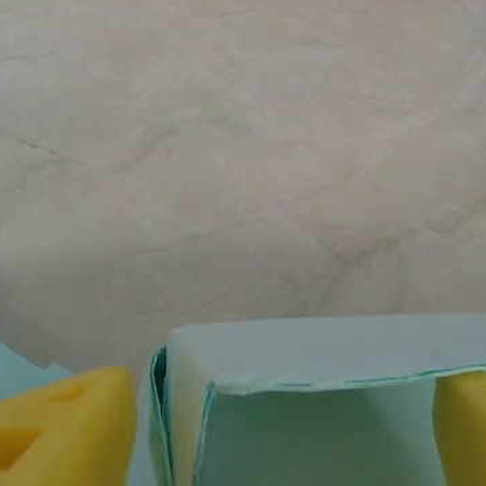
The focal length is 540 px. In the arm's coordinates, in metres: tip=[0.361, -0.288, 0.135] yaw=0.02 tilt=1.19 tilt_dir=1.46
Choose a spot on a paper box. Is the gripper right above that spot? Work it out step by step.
Paper box: pixel (293, 417)
Spot straight below the gripper: (285, 395)
Gap right in the image: about 0.008 m
Gap up in the image: about 0.002 m
Image right, in the arm's axes = (cos(yaw), sin(yaw)) = (cos(0.02), sin(0.02)) = (1.000, 0.020)
Image up, in the arm's axes = (-sin(yaw), cos(yaw)) = (-0.020, 1.000)
Move = gap right * image right + gap up * image up = 0.008 * (1.000, 0.020) + 0.002 * (-0.020, 1.000) = (0.008, 0.002) m
Goal = tip + move = (0.361, -0.288) + (0.008, 0.002) = (0.369, -0.286) m
Length of the move = sqrt(0.008^2 + 0.002^2) = 0.008 m
Lined up (within 0.02 m)? 0.008 < 0.02, so yes
